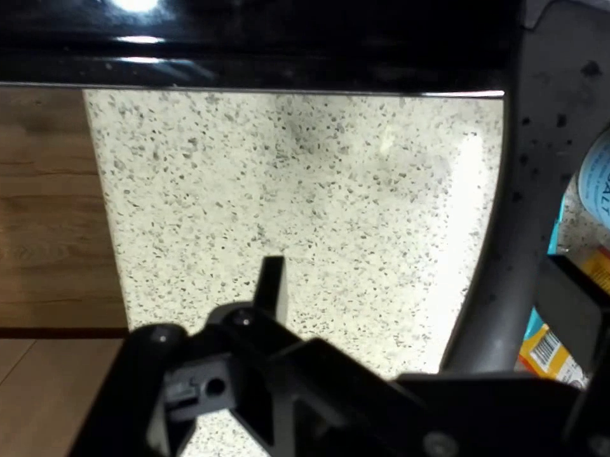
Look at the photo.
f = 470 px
distance camera point column 25, row 261
Answer: 135.6 cm
is point column 605, row 434 more distant from the lens than point column 256, row 68
Answer: no
What's the depth of the handle seen at column 513, row 229 in this frame?
Answer: 18.6 cm
Tell me the distance between point column 256, row 68 and the handle seen at column 513, row 229.
Answer: 14.7 cm
